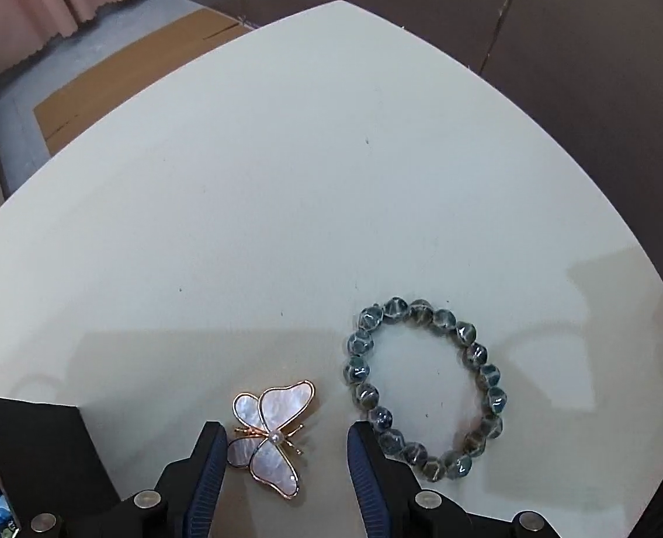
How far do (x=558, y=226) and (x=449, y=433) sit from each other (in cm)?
11.6

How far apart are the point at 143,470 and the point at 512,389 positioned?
0.15 m

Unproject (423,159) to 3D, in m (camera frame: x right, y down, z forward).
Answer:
(0.045, -0.054, 0.165)

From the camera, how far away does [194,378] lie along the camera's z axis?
12.2 cm

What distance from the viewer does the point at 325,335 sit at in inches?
5.18

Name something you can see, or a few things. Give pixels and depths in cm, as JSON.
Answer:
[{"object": "open black box", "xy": [35, 440], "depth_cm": 7.5}, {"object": "white table", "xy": [281, 195], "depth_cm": 15.3}, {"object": "mother-of-pearl butterfly brooch", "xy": [272, 440], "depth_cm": 11.3}]

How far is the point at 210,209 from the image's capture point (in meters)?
0.15

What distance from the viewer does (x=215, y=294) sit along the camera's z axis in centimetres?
13.5

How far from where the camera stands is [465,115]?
17.9 centimetres

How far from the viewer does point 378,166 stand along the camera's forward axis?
0.16m

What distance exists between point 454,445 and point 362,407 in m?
0.04

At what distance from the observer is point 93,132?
0.551 ft

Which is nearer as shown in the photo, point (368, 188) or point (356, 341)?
point (356, 341)

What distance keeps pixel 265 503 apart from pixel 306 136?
160 millimetres

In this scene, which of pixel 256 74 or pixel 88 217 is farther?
pixel 256 74

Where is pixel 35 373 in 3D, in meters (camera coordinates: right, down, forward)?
(-0.131, 0.041, 0.115)

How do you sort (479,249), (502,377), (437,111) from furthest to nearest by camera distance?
(437,111), (479,249), (502,377)

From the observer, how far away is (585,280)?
148 mm
